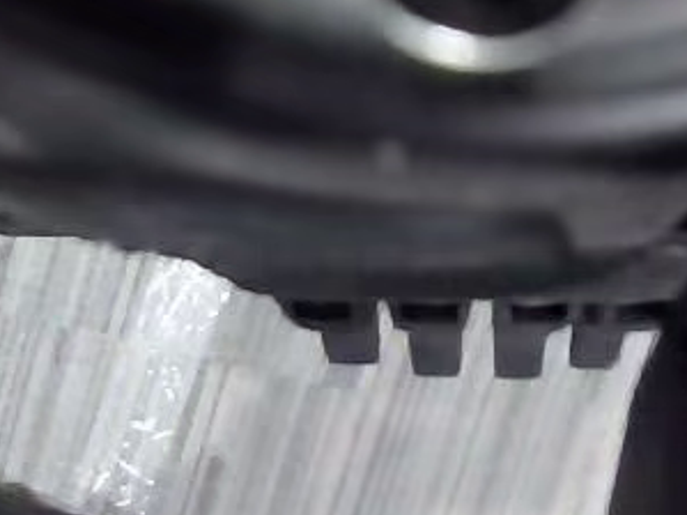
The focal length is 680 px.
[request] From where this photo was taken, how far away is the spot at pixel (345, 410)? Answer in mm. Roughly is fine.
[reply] 647 millimeters
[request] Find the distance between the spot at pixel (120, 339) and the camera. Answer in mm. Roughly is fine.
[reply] 621 millimeters
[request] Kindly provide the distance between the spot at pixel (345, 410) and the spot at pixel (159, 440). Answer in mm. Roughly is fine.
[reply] 162 millimeters
